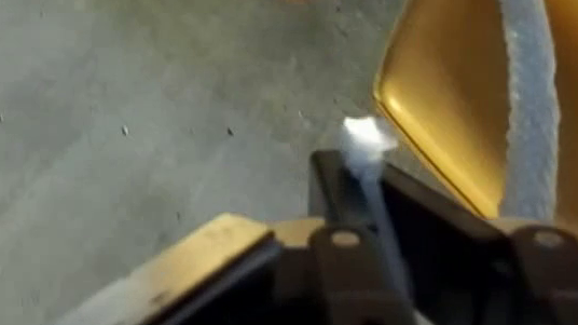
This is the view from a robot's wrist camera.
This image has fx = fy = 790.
Measured from the camera, pixel (152, 284) is 0.112 metres away.
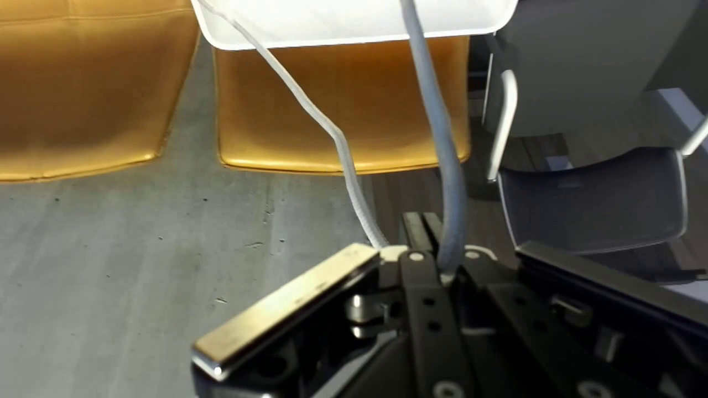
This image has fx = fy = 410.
Measured from the camera, pixel (602, 130) is 1.128 metres away.
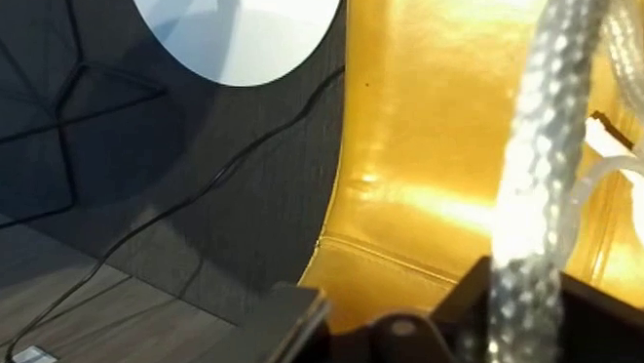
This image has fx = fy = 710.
Measured from the camera, pixel (136, 122) is 1.846 metres away.
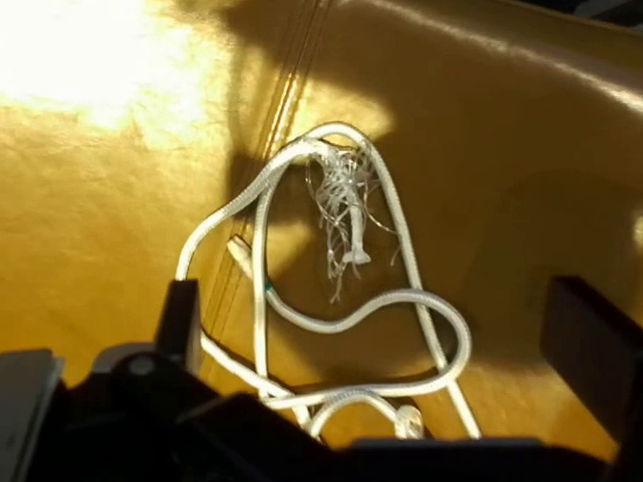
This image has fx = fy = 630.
Measured from the camera, pixel (164, 370) is 0.110 metres away.
